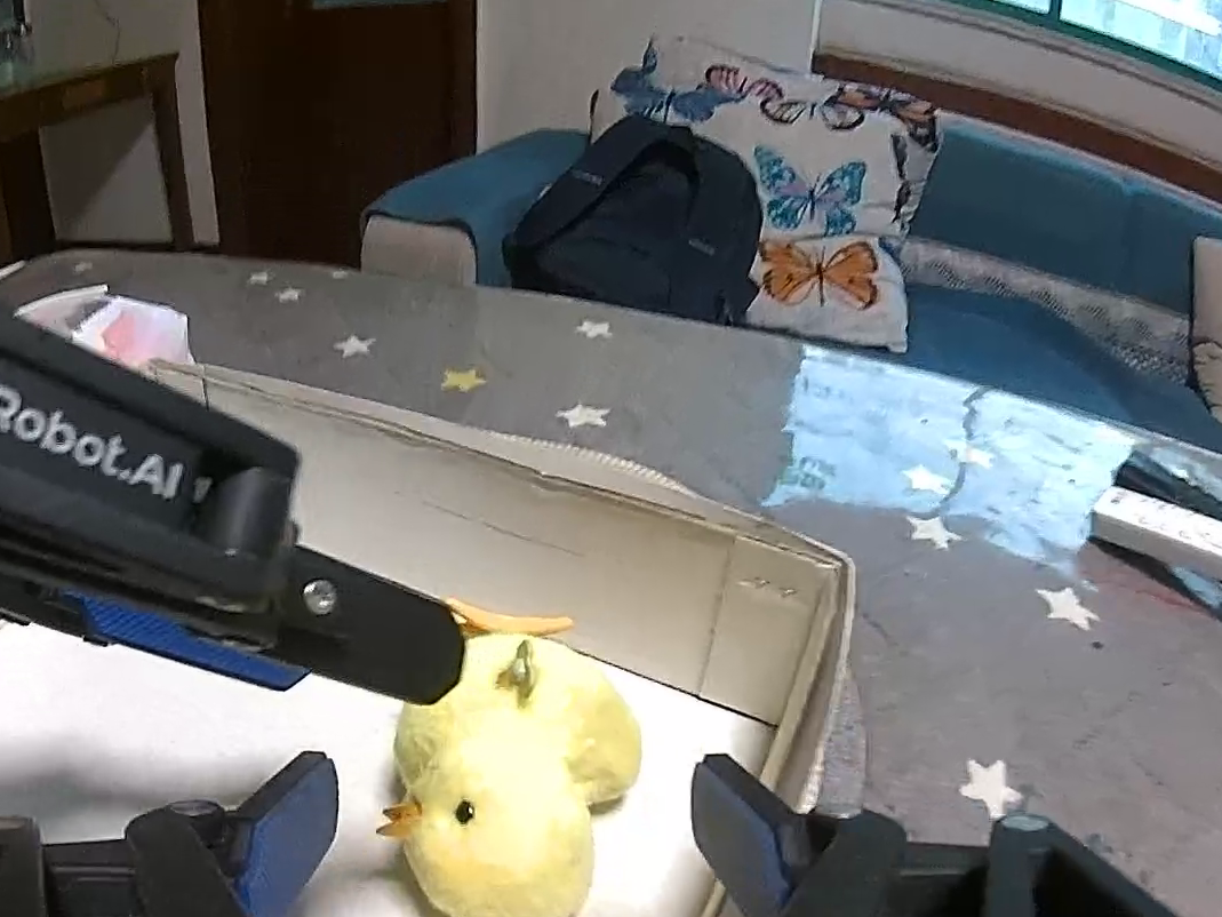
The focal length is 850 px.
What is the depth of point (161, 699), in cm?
27.0
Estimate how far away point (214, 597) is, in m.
0.093
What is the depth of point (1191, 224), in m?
1.264
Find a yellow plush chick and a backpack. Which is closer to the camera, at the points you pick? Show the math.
Yellow plush chick: at (503, 770), depth ≈ 19.5 cm
Backpack: at (649, 222), depth ≈ 127.5 cm
Compare the depths: 19.5 < 127.5
Answer: yellow plush chick
